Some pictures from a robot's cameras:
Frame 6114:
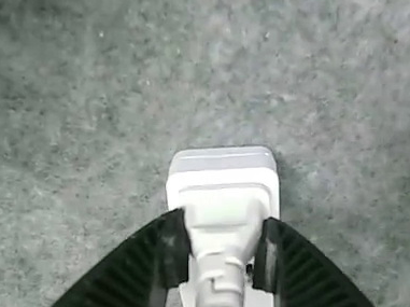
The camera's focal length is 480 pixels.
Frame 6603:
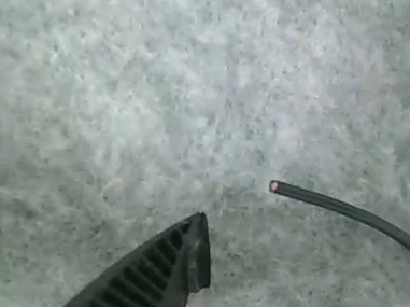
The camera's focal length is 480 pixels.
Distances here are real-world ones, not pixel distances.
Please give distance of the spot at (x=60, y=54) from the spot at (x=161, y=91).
1.1 inches

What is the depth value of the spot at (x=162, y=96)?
5.4 inches

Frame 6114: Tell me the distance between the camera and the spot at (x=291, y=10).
4.9 inches

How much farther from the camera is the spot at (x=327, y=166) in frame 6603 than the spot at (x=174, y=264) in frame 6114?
1.2 inches

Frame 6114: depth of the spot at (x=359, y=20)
5.0 inches

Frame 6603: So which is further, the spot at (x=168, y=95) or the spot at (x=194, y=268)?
the spot at (x=168, y=95)

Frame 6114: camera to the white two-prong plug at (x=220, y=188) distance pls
5.0 inches

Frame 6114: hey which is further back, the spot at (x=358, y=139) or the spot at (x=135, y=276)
the spot at (x=358, y=139)

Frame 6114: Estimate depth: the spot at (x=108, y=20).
5.1 inches

